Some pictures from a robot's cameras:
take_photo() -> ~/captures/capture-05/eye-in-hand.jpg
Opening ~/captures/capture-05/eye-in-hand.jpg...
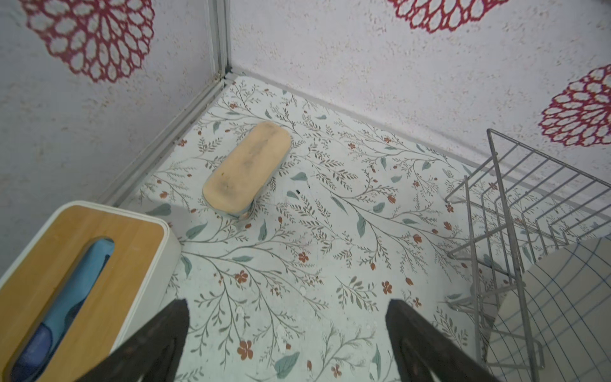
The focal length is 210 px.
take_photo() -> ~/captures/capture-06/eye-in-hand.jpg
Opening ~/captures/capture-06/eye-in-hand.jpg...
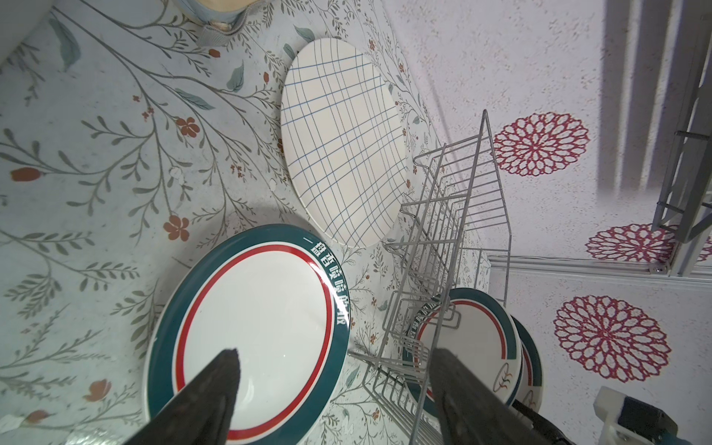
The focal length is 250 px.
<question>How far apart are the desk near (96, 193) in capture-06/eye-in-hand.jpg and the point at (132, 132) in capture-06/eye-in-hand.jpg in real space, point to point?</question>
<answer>Around 4.5 cm, point to point.</answer>
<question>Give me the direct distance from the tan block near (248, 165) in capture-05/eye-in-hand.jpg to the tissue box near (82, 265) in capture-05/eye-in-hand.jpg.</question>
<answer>That's roughly 21.4 cm.</answer>
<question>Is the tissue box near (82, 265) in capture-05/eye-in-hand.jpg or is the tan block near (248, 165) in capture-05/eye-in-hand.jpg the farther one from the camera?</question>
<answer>Farther: the tan block</answer>
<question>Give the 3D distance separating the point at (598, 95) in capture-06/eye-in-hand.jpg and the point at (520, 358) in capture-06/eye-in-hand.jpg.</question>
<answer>~46.3 cm</answer>
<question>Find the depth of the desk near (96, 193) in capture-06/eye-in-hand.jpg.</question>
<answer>About 15.9 cm.</answer>
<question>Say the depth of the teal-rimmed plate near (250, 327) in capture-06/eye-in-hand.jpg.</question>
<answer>It's 22.5 cm away.</answer>
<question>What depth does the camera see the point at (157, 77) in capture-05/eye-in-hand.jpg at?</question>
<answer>About 39.0 cm from the camera.</answer>
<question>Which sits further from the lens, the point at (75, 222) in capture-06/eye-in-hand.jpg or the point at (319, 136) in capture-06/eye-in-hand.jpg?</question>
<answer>I'd go with the point at (319, 136) in capture-06/eye-in-hand.jpg.</answer>
